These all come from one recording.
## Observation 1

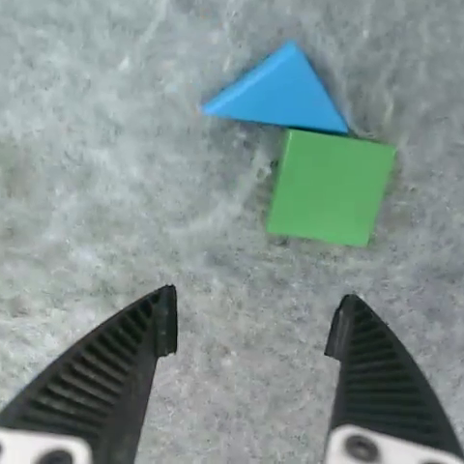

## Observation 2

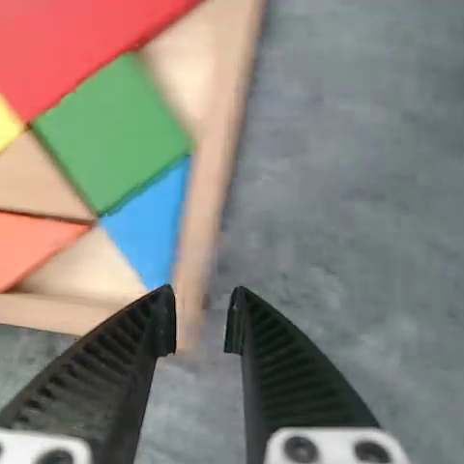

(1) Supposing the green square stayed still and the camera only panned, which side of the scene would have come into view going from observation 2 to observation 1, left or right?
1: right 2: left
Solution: 2
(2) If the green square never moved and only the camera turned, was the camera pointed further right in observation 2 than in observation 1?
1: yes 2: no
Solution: 1
